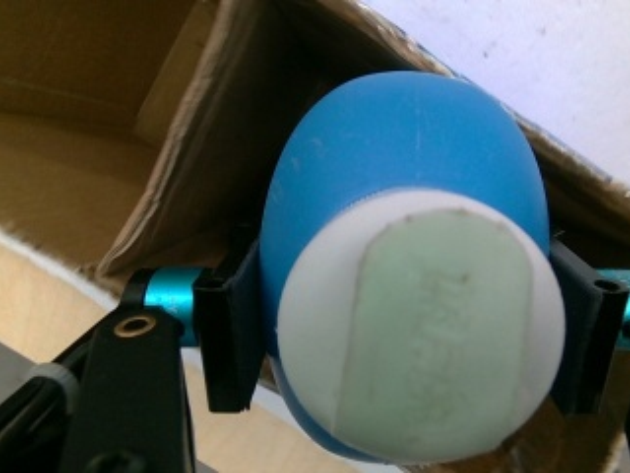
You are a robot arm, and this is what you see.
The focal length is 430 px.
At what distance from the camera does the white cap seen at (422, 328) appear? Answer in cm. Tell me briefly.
It's 6.0 cm away.
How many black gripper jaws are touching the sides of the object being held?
Two black jaws are touching it, one on each side.
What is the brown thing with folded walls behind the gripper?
It looks like an open cardboard box.
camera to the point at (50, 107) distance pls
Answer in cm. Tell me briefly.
About 21.1 cm.
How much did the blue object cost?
I can't tell its price from the photo.
